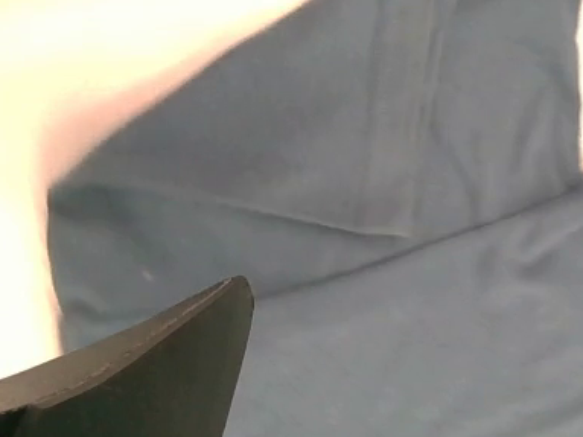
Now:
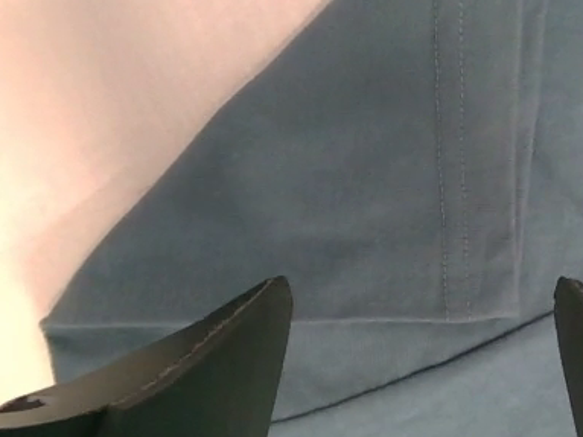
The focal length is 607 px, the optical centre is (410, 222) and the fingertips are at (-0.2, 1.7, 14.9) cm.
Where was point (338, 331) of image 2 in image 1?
[278, 226]
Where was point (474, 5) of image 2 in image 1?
[403, 13]
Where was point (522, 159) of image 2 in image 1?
[422, 122]
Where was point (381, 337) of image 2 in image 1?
[309, 237]
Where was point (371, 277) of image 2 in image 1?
[310, 189]
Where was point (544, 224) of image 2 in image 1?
[432, 174]
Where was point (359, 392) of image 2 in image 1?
[286, 287]
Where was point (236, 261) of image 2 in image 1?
[216, 159]
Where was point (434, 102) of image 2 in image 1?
[370, 74]
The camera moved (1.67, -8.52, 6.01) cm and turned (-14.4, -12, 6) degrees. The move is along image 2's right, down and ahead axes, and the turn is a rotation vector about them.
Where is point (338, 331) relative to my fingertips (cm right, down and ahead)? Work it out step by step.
In image 1: (278, 226)
Lens distortion: small
Without the rotation = (278, 226) rotated by (14.4, 12, -6) degrees = (399, 79)
Shift in y = 79 - 331 = -252 px
Pixels from centre = 79 - 222 = -143 px
Depth = (focal length * move down - pixels from centre * move ahead) / shift = (607 * (-8.52) - (-143) * 6.01) / (-252) = (-5171.64 - (-859.43)) / (-252) = -4312.21 / (-252) = 17.1 cm
Right of the camera = (x - centre x) * depth / focal length = (338 - 410) * 17.1 / 607 = -2.0 cm
Down from the camera = (y - centre y) * depth / focal length = (331 - 222) * 17.1 / 607 = 3.1 cm
From the fingertips = (right, down, depth) - fingertips = (-2.0, 3.1, 17.1) - (-0.2, 1.7, 14.9) = (-1.8, 1.4, 2.2) cm
Is that point where the fingertips would close? no
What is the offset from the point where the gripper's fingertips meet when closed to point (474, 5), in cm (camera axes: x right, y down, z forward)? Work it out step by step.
In image 1: (403, 13)
Lens distortion: small
Without the rotation = (403, 13) rotated by (14.4, 12, -6) degrees = (506, -189)
Shift in y = -189 - 5 = -194 px
Pixels from centre = -189 - 222 = -411 px
Depth = (focal length * move down - pixels from centre * move ahead) / shift = (607 * (-8.52) - (-411) * 6.01) / (-194) = (-5171.64 - (-2470.11)) / (-194) = -2701.53 / (-194) = 13.9 cm
Right of the camera = (x - centre x) * depth / focal length = (474 - 410) * 13.9 / 607 = 1.5 cm
Down from the camera = (y - centre y) * depth / focal length = (5 - 222) * 13.9 / 607 = -5.0 cm
From the fingertips = (right, down, depth) - fingertips = (1.5, -5.0, 13.9) - (-0.2, 1.7, 14.9) = (1.7, -6.7, -1.0) cm
Is that point where the fingertips would close? no
